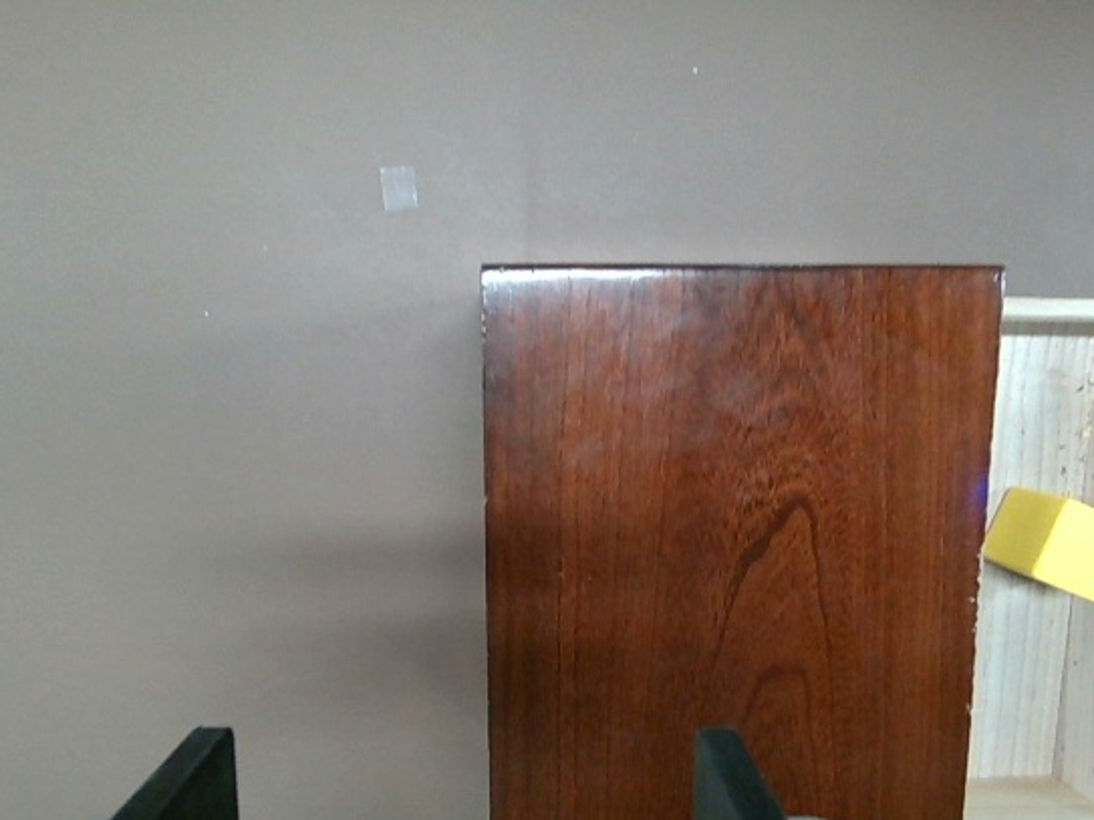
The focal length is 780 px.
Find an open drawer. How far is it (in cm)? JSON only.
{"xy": [1054, 613], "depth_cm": 50.5}
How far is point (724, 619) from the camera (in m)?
0.397
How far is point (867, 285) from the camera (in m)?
0.378
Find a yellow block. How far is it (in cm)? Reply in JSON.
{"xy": [1058, 542], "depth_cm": 44.6}
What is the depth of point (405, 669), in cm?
60.9
